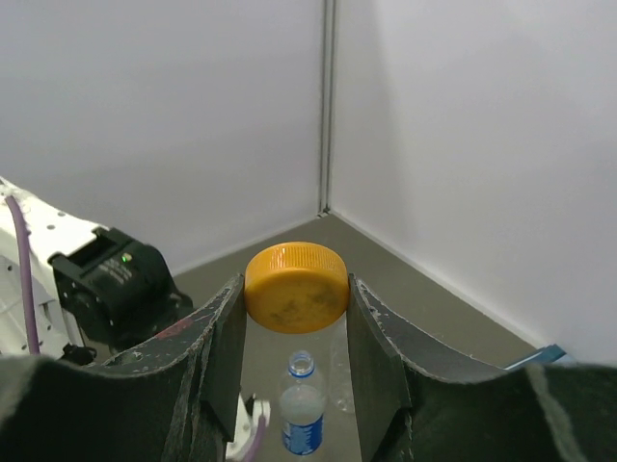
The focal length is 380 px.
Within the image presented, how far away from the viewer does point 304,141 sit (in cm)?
104.3

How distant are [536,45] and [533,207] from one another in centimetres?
27.2

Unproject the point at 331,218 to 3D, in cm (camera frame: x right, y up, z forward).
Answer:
(6.8, 4.8, 112.4)

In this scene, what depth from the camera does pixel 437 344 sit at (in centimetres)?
8.6

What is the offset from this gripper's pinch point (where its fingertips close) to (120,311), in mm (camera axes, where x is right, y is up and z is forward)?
(-148, -42, 153)

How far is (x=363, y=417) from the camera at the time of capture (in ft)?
0.32

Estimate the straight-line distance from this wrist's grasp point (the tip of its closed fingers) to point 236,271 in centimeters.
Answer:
78.6

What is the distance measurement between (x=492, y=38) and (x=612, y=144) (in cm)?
26.2

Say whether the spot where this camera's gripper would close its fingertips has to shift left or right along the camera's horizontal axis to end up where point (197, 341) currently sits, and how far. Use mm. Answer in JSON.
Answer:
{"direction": "left", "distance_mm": 22}

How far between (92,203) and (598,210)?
36.89 inches

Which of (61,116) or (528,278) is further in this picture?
(528,278)

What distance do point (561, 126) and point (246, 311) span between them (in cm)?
67.9

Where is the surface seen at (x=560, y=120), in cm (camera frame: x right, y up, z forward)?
(40.8, 18.4, 60.4)

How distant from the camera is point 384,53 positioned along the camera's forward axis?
83.4cm

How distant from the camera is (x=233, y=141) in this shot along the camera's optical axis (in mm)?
911

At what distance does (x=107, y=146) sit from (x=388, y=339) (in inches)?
31.80

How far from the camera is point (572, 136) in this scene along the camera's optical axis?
23.58 inches

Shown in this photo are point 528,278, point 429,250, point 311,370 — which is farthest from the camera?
point 429,250

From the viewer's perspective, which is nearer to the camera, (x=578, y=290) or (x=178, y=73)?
(x=578, y=290)

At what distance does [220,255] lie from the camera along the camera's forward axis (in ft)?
3.16

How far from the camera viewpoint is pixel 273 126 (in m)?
0.96

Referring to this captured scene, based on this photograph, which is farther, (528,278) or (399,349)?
(528,278)

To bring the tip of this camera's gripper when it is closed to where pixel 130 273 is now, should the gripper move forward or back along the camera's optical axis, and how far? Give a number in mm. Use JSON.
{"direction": "forward", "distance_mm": 169}

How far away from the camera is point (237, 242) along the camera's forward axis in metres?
1.07

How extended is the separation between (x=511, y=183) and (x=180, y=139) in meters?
0.69

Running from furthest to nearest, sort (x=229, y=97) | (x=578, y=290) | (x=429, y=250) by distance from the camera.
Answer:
(x=429, y=250) → (x=229, y=97) → (x=578, y=290)

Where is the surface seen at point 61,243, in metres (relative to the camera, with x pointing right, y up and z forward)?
(-0.215, -0.008, 0.326)
